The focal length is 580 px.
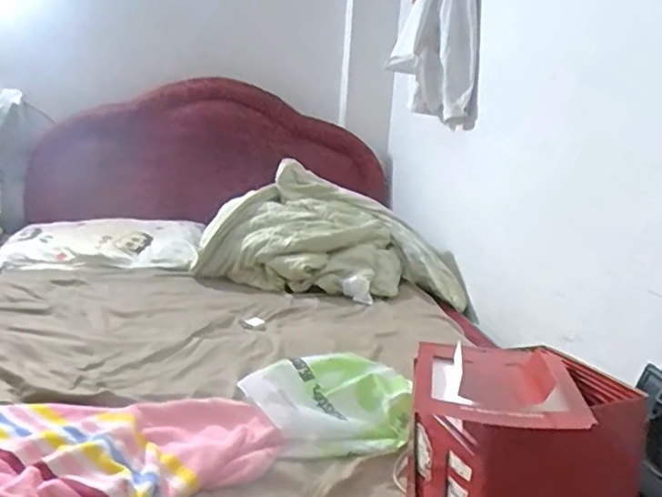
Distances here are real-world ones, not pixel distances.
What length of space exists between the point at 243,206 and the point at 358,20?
94.4 centimetres

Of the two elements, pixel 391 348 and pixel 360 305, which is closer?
pixel 391 348

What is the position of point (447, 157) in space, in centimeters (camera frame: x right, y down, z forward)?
(38.8, -30.0, 193.8)

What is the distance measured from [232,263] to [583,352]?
103.7 cm

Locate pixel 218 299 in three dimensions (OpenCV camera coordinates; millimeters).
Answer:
(-329, 151, 1711)

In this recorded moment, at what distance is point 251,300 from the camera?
1.71 meters

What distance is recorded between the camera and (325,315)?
5.449 ft

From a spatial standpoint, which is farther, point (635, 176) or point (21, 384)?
point (635, 176)

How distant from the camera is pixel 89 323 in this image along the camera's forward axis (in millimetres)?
1595

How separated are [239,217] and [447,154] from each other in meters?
0.71

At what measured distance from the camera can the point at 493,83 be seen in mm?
1720

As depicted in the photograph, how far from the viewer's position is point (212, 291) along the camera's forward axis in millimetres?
1786

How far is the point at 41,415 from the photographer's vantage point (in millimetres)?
1043

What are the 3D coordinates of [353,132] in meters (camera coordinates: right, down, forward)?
(0.098, -0.512, 2.581)

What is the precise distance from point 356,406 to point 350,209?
36.65 inches

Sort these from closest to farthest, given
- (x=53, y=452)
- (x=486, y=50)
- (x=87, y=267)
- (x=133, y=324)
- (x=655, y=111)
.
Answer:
(x=53, y=452) < (x=655, y=111) < (x=133, y=324) < (x=486, y=50) < (x=87, y=267)

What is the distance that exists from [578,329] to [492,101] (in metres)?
0.70

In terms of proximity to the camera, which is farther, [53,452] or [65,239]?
[65,239]

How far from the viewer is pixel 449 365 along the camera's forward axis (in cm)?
80.2

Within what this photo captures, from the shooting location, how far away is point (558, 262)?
5.268ft

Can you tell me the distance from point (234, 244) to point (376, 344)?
0.63 metres

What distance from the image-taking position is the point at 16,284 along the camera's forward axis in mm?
1808

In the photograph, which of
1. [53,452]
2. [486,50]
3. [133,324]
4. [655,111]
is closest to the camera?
[53,452]
